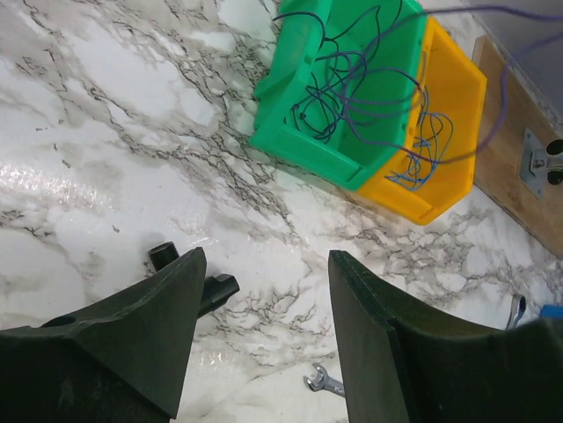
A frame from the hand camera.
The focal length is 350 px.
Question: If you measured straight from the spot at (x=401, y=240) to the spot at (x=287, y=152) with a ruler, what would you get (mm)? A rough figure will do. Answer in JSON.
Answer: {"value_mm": 213}

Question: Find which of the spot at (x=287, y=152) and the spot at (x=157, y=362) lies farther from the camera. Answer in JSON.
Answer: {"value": "spot at (x=287, y=152)"}

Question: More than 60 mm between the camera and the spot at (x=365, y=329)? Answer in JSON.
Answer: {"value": true}

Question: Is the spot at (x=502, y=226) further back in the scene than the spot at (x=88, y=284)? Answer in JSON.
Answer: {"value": true}

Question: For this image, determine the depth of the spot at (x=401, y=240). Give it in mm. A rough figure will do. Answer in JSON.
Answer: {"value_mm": 424}

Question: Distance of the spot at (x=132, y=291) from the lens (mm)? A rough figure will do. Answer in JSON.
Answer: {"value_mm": 96}

